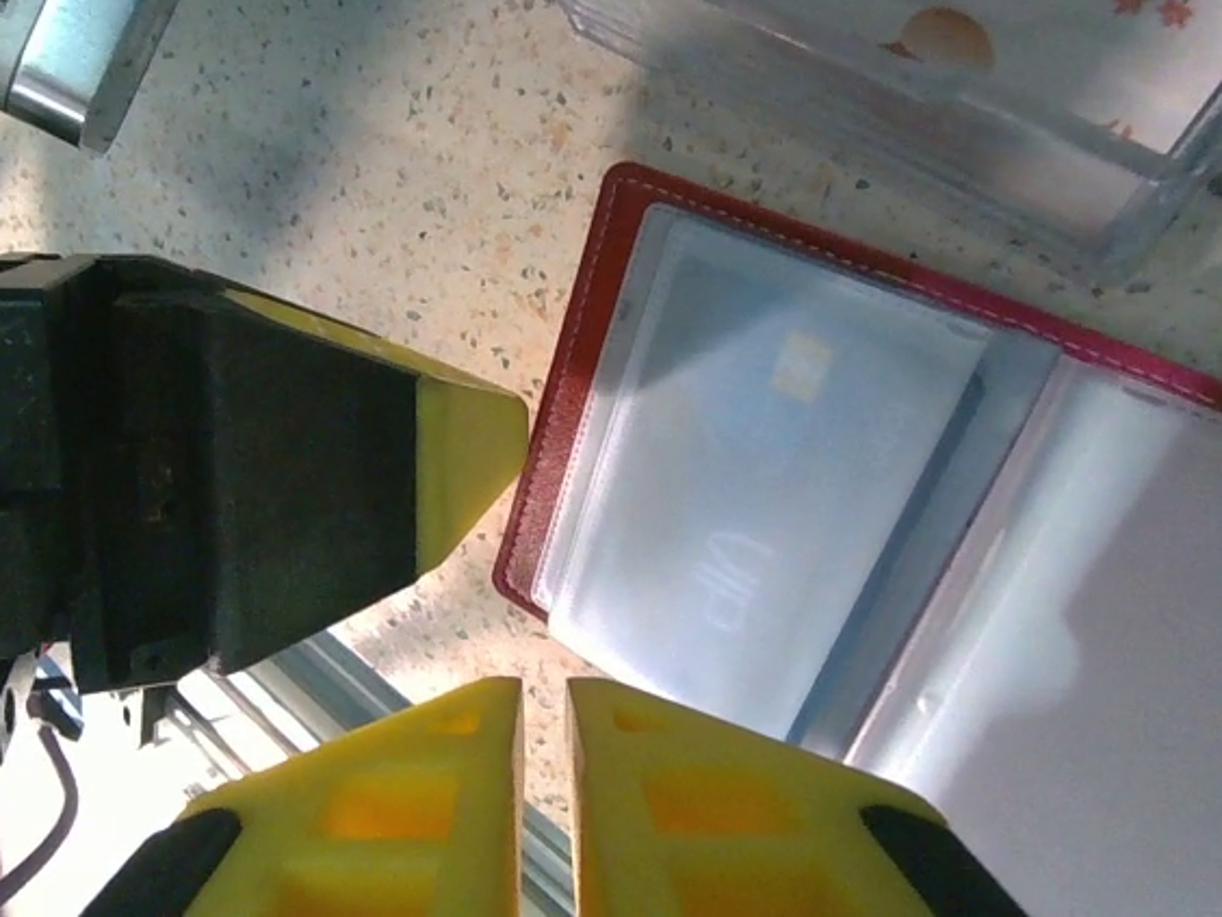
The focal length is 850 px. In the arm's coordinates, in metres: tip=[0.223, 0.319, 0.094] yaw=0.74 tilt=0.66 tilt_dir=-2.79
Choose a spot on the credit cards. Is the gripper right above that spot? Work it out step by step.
Credit cards: pixel (765, 460)
Where the gripper would land: (783, 523)
Gap right in the picture ≈ -0.003 m
Gap up in the picture ≈ 0.011 m
Picture right, in the arm's axes = (cos(yaw), sin(yaw)) = (cos(0.74), sin(0.74)) = (0.738, 0.674)
Picture up, in the arm's axes = (-sin(yaw), cos(yaw)) = (-0.674, 0.738)
Move = gap right · picture right + gap up · picture up = -0.003 · (0.738, 0.674) + 0.011 · (-0.674, 0.738) = (-0.010, 0.006) m
New position = tip + move = (0.223, 0.319) + (-0.010, 0.006) = (0.213, 0.325) m
Distance to move = √((-0.010)² + 0.006²) = 0.012 m
Lined up (within 0.02 m)? 0.012 < 0.02, so yes
